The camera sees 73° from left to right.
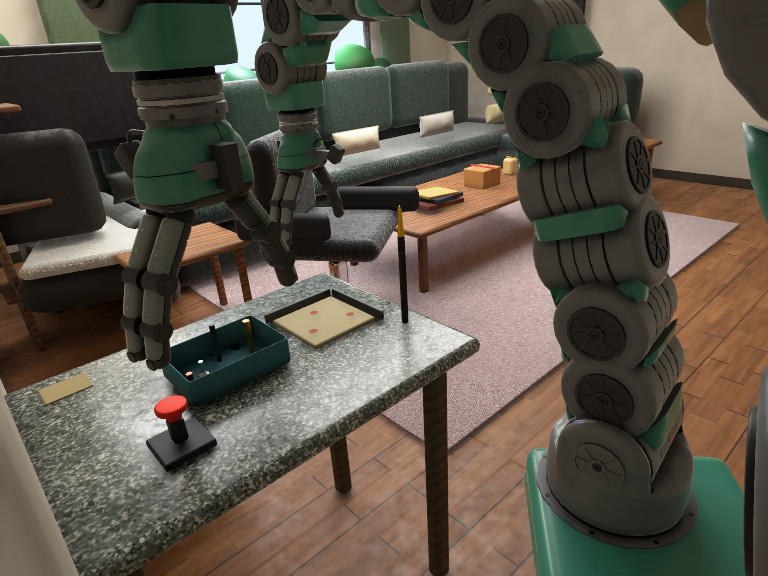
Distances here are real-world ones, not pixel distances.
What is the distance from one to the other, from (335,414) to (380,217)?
185.8 cm

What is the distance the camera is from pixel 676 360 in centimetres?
57.6

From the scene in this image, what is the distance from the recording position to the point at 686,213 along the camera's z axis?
165.25 inches

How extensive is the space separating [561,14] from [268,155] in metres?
1.995

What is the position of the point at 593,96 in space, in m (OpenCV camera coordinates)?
(0.190, -0.174, 0.472)

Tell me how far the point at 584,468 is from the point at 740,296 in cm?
289.6

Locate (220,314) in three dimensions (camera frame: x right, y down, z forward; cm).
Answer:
(-42.2, 6.8, 134.3)

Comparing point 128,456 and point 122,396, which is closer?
point 128,456

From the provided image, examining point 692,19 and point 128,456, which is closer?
point 692,19

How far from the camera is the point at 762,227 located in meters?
3.814

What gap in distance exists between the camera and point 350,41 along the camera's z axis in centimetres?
546.6

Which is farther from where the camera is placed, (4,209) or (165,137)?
(4,209)

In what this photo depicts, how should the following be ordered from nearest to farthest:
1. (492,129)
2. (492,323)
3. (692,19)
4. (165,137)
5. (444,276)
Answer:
(692,19) → (165,137) → (492,323) → (444,276) → (492,129)

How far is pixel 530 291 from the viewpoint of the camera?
3.054 metres

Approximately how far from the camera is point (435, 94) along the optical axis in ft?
17.385

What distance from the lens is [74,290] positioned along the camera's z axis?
2580 mm

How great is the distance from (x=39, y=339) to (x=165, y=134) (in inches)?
117.42

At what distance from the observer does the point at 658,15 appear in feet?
15.623

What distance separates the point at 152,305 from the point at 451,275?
3.031 meters

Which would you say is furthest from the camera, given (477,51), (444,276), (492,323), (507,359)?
(444,276)

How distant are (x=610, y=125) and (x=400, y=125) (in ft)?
15.978

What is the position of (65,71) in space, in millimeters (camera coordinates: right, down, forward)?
(-1822, -1239, 2980)

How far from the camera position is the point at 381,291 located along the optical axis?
3178mm
